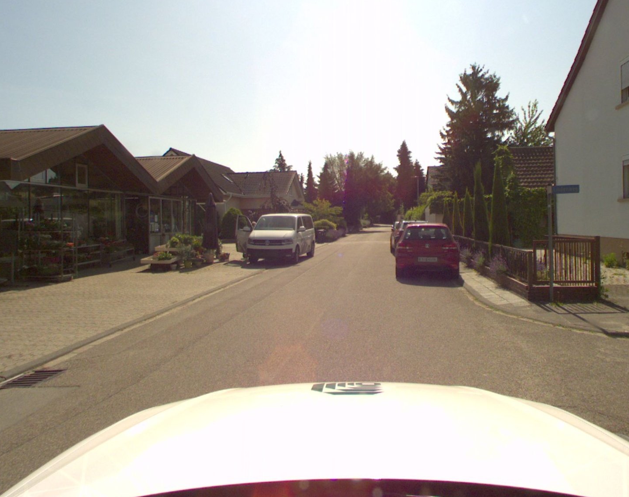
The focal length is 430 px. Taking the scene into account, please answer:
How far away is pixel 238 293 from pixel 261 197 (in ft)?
99.3

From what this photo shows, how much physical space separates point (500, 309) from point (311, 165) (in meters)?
49.3

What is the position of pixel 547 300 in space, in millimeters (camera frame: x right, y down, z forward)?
(4403, 957, 7845)

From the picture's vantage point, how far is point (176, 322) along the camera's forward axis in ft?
24.1

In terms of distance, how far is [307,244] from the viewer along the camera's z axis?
18.3 meters

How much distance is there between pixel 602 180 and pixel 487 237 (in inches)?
164

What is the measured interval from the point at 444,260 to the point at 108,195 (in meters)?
13.5

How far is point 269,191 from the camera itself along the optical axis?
129 ft

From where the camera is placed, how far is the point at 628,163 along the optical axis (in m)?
11.4

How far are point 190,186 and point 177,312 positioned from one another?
15303mm

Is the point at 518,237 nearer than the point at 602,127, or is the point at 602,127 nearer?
the point at 602,127

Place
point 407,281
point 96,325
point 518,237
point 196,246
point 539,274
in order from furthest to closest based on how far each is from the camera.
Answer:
point 518,237, point 196,246, point 407,281, point 539,274, point 96,325

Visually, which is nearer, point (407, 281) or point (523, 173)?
point (407, 281)

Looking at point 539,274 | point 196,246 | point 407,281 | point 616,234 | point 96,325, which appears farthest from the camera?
point 196,246

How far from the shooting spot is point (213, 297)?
962 centimetres

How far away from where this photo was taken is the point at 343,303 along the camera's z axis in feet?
26.6

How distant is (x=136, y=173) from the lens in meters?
15.8

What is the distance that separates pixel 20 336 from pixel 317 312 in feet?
14.8

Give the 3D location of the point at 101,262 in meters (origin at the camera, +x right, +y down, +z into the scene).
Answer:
(-7.62, 0.47, 15.94)

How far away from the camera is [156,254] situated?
16385mm

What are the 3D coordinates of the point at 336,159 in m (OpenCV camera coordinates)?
(3.18, -12.58, 59.53)

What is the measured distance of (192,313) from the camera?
26.5ft

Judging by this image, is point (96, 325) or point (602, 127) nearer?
point (96, 325)
